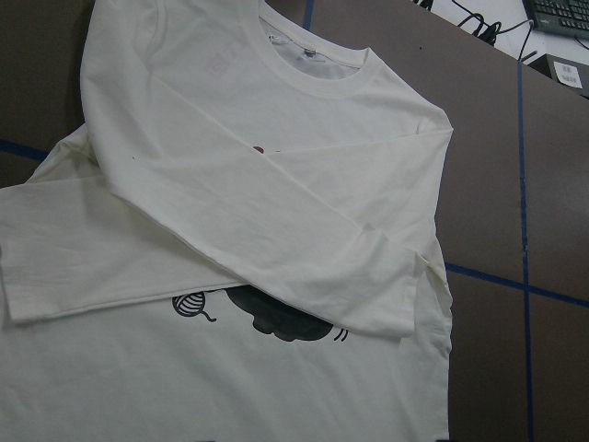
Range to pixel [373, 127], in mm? About 565 mm from the camera.
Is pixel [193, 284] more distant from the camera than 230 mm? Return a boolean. true
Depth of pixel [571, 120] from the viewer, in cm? I'd say 77.7 cm.
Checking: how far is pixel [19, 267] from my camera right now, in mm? Approximately 355 mm.
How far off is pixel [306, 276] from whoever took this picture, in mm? That's 465 mm.
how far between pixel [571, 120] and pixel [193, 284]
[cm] 74.4 cm or so.
